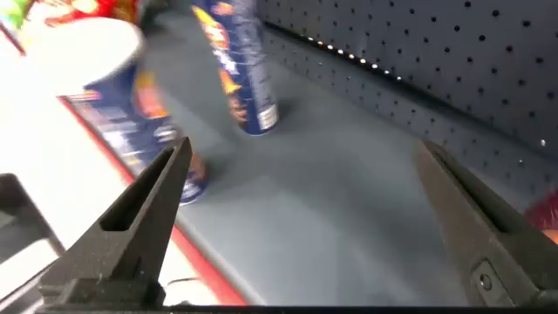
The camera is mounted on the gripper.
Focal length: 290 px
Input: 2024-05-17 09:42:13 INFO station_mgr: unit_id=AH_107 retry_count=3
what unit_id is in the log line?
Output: The unit_id is AH_107.
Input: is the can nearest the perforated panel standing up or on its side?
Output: It's standing upright on the shelf.
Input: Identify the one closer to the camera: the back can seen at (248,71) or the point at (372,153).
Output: The back can seen at (248,71)
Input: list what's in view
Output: two blue cans, grey shelf, perforated back panel, gripper jaws
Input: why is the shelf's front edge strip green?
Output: it's red, not green
